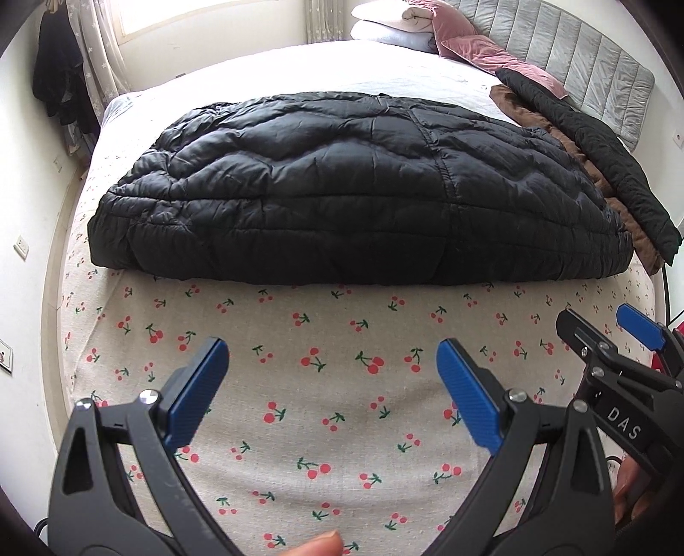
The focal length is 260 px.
Between the black puffer coat @ [342, 188] and the point at [266, 288], the greater distance from the camera belongs to the point at [266, 288].
The segment joining the black puffer coat @ [342, 188] and the point at [266, 288] has a length of 3.8 in.
The point at [514, 258] is at a depth of 6.7 in.
The direct distance between the point at [351, 255] and the point at [438, 132] works out to 5.7 in.
Looking through the camera, the point at [213, 310] is about 7.3 in away.
The camera sees the point at [438, 132] at a depth of 7.8 in.
Seen from the camera, the point at [447, 288] lies further off than the point at [248, 475] by about 3.2 in.
The distance separating the point at [514, 258] and the point at [248, 475] is roughly 9.4 in.
